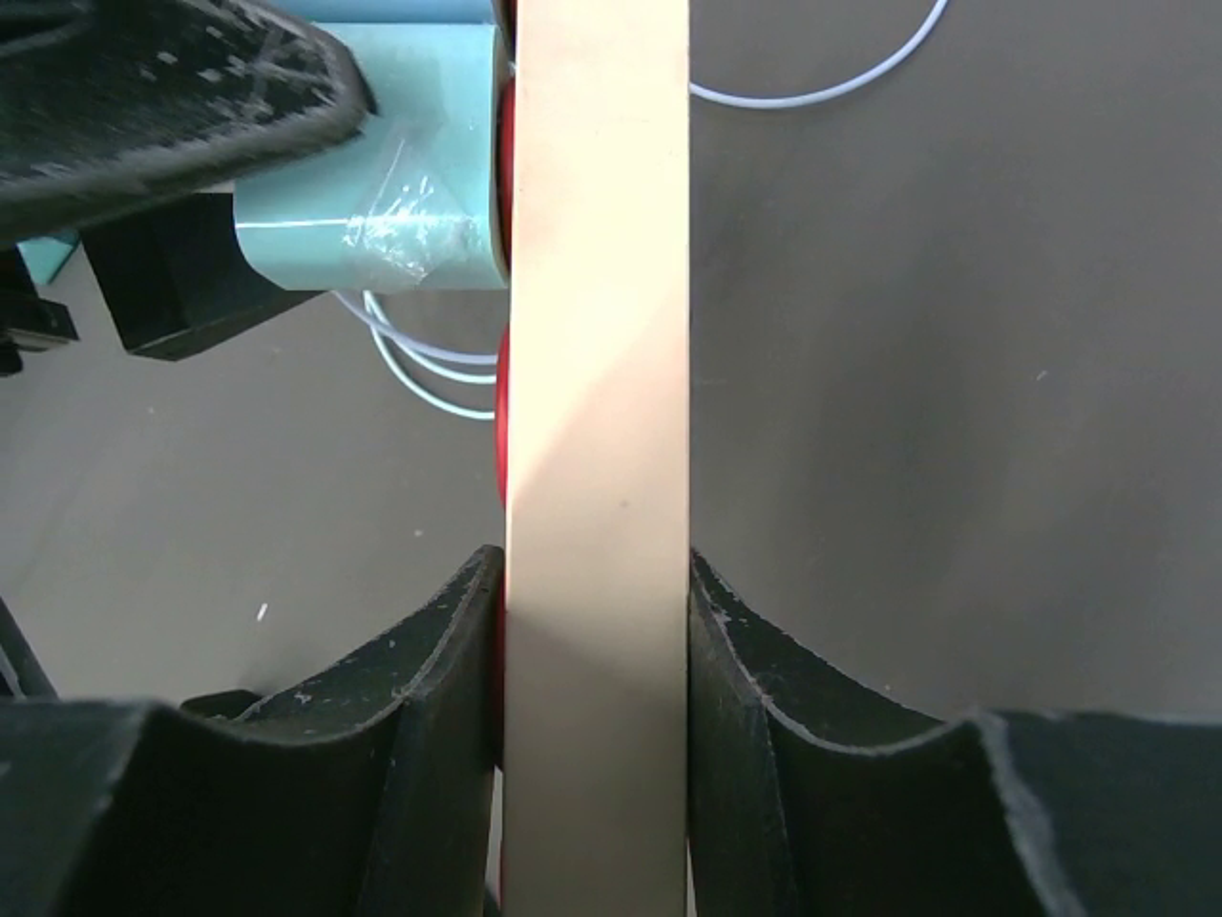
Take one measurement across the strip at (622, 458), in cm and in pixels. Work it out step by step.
Physical span ≈ 2.7 cm
Opposite edges: (511, 457), (687, 459)
Span in pixels = √((687 − 511)² + (459 − 457)²) = 176 px
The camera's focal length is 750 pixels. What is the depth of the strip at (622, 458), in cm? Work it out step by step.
Depth = focal length × physical span ÷ span in pixels = 750 × 2.7 ÷ 176 = 11.5 cm
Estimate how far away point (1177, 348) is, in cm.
20.2
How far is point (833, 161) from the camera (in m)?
0.255
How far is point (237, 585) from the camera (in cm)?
33.9
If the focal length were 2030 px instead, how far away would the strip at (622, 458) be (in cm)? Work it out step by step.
Depth = focal length × physical span ÷ span in pixels = 2030 × 2.7 ÷ 176 = 31.1 cm
